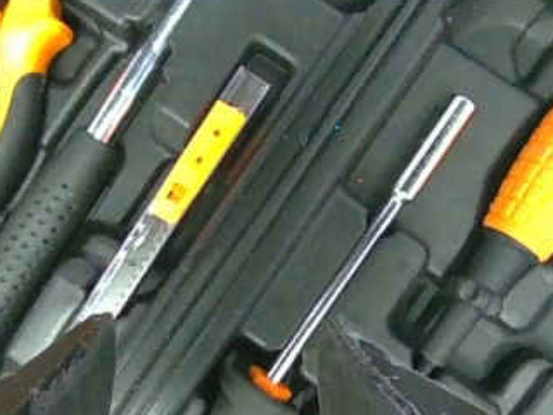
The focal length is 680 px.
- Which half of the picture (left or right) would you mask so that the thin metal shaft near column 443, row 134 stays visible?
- left
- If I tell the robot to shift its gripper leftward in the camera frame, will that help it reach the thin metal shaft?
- no
